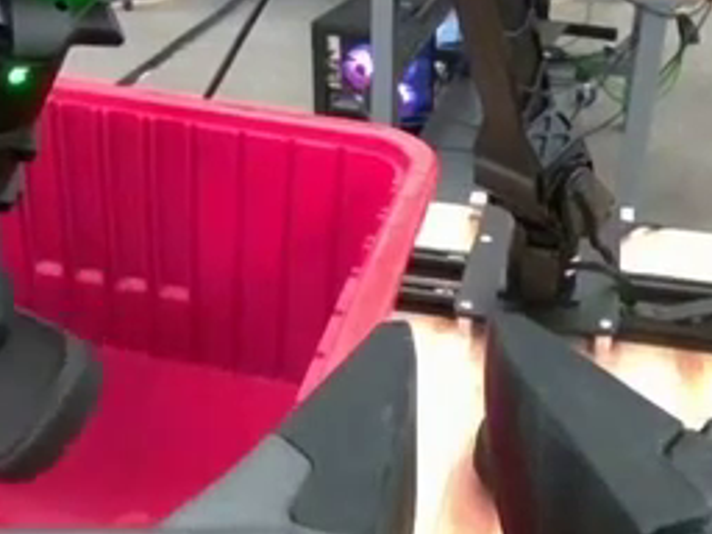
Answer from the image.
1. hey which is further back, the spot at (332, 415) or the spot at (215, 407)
The spot at (215, 407).
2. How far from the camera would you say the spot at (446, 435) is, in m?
Approximately 0.635 m.
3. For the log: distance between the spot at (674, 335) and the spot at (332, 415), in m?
Approximately 0.685 m.
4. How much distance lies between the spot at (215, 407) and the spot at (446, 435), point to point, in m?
Approximately 0.161 m.
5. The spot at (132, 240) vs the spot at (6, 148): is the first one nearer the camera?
No.
